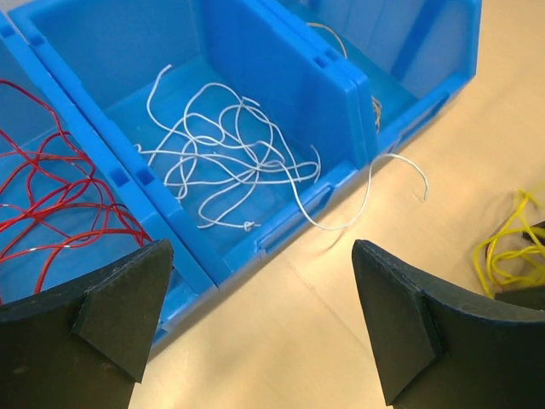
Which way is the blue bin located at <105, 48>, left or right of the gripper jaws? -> left
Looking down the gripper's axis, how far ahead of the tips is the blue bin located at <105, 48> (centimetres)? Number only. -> 21
